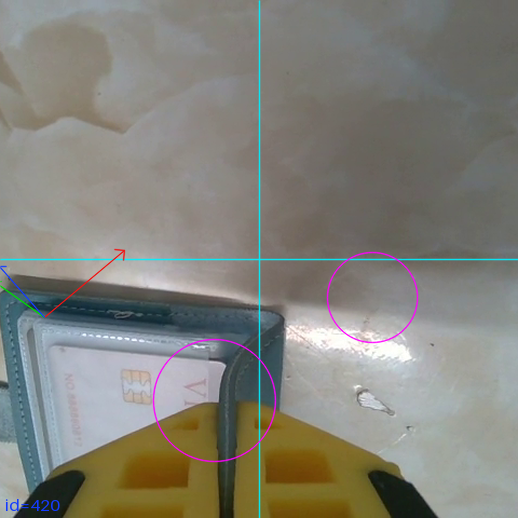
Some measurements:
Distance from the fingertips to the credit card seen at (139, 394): 5 centimetres.
